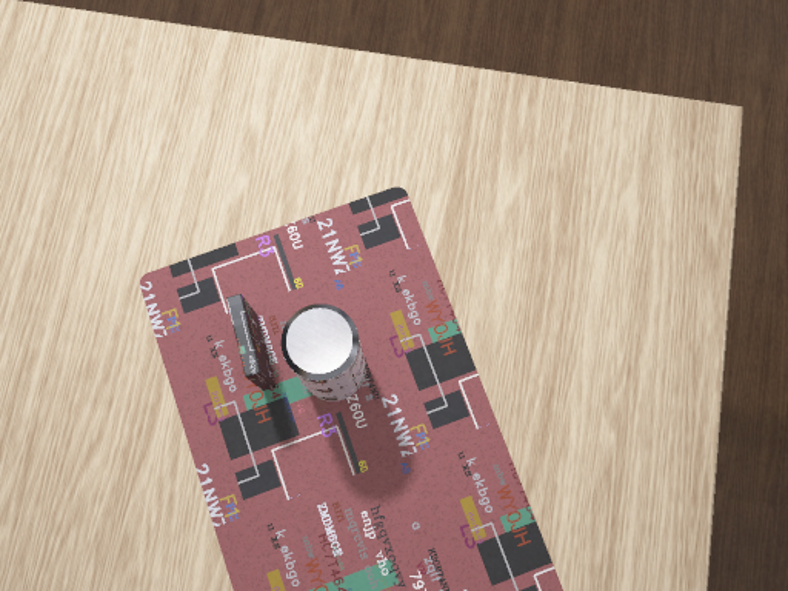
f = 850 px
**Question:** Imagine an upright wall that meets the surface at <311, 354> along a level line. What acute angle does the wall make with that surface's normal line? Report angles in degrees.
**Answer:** 0 deg.

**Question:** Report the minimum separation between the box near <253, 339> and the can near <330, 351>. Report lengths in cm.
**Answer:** 2.3 centimeters.

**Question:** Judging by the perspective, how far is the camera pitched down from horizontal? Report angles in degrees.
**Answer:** 77 deg.

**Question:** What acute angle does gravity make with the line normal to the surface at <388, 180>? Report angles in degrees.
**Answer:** 2 deg.

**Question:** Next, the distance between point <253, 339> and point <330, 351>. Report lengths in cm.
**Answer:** 8.5 centimeters.

